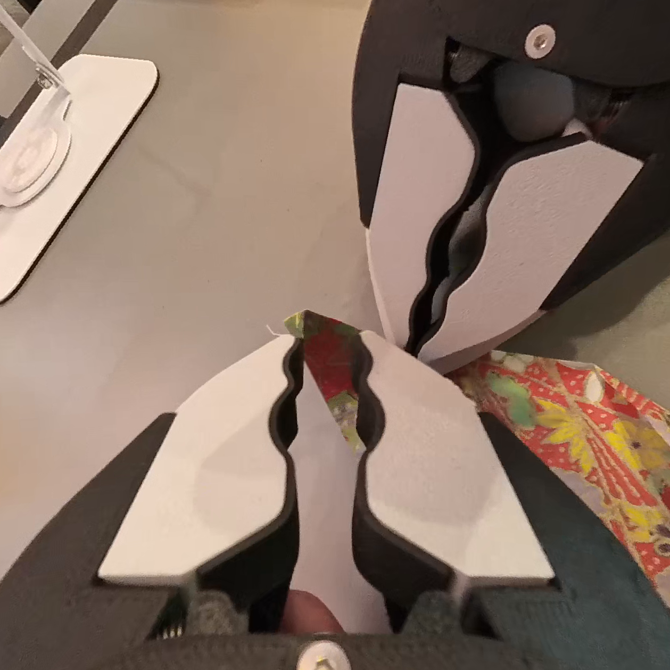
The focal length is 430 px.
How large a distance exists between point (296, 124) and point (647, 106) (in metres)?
0.200

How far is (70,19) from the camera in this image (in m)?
0.476

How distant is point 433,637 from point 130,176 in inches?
13.38

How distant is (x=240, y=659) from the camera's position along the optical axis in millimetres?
46

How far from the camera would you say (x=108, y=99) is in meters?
0.365

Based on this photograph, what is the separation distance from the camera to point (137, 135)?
1.084ft

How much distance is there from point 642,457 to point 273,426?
0.365 feet

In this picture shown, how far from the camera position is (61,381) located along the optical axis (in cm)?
25.4

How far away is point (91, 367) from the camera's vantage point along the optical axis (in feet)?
0.815

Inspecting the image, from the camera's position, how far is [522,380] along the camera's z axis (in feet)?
0.495

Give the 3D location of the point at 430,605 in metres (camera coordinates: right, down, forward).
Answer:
(0.013, 0.037, 0.055)

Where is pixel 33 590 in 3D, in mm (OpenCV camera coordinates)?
(-43, 37, 57)

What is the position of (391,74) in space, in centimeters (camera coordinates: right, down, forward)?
(1.5, -6.7, 12.0)

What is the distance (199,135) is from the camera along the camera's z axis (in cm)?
29.6

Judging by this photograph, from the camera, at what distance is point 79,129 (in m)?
0.364
